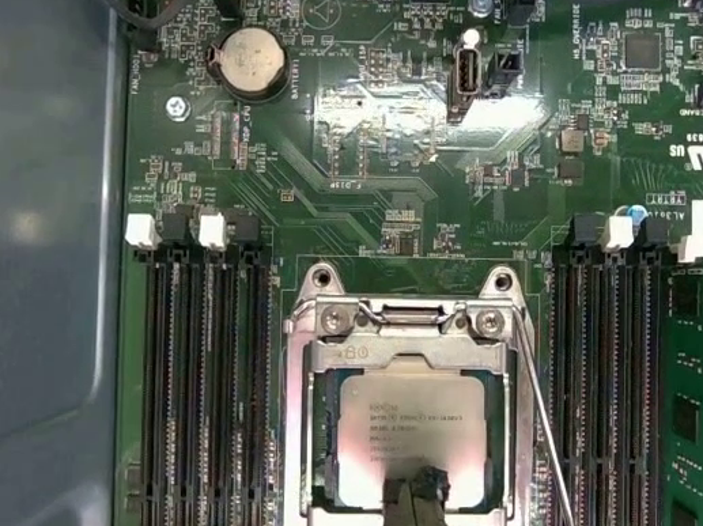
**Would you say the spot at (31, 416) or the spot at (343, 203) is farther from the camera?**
the spot at (343, 203)

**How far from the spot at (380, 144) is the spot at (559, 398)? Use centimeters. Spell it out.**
ten centimetres

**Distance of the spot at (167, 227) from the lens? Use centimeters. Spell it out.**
fifteen centimetres

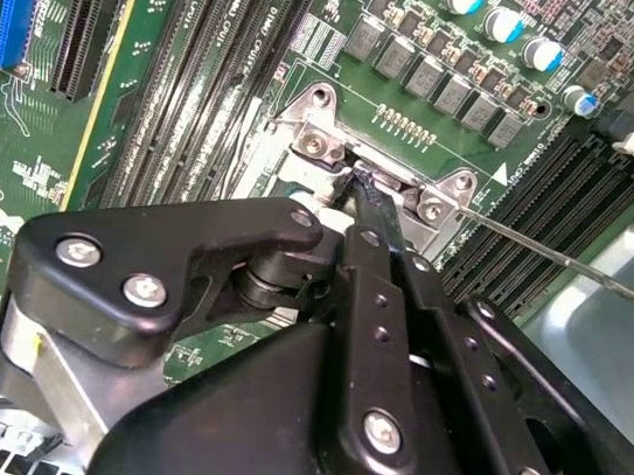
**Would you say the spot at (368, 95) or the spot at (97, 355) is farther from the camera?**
the spot at (368, 95)

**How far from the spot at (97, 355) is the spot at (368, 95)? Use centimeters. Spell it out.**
eleven centimetres

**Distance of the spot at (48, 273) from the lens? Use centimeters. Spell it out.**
seven centimetres

